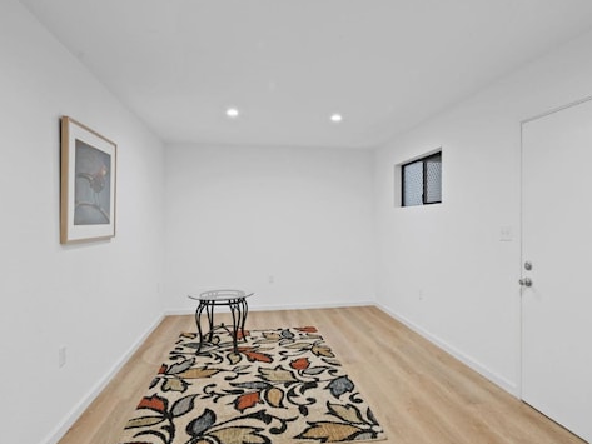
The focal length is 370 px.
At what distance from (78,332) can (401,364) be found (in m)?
2.65

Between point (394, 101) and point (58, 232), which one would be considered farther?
point (394, 101)

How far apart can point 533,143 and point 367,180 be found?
329cm

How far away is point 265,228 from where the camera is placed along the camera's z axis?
5.55 m

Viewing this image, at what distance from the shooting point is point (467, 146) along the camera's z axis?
3.37 meters

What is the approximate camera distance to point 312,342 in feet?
13.0

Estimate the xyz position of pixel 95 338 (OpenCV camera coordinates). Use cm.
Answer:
(-152, 89, 281)

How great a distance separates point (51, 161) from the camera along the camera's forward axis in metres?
2.26

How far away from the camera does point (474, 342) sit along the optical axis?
315 centimetres

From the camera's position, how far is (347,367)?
129 inches

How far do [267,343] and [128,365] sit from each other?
1.36 m

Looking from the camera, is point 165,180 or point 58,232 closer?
point 58,232

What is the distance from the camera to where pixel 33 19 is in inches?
82.9

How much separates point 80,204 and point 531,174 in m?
3.17

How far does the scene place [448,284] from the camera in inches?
142

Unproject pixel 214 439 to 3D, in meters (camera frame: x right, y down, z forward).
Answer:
(-0.49, 1.32, 2.17)

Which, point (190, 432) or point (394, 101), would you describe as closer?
point (190, 432)

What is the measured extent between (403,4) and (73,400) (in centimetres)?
313

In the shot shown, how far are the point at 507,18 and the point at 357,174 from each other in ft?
12.3

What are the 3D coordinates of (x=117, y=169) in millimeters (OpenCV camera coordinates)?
(-1595, -463, 3355)

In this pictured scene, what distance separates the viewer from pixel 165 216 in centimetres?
532

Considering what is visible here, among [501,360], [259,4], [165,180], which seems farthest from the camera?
[165,180]

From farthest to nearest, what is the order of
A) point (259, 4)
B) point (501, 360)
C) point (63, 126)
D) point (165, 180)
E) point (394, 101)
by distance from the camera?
point (165, 180) → point (394, 101) → point (501, 360) → point (63, 126) → point (259, 4)
